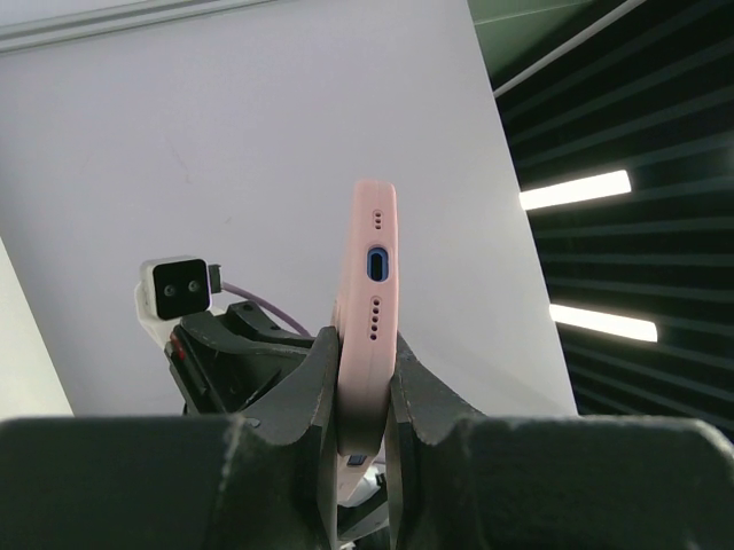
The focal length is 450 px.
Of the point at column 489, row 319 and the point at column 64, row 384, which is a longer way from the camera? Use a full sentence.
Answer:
Seen from the camera, of the point at column 489, row 319 and the point at column 64, row 384 the further one is the point at column 489, row 319.
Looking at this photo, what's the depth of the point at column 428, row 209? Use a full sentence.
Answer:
The depth of the point at column 428, row 209 is 892 mm.
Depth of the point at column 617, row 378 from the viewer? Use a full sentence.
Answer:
The estimated depth of the point at column 617, row 378 from the camera is 2523 mm.
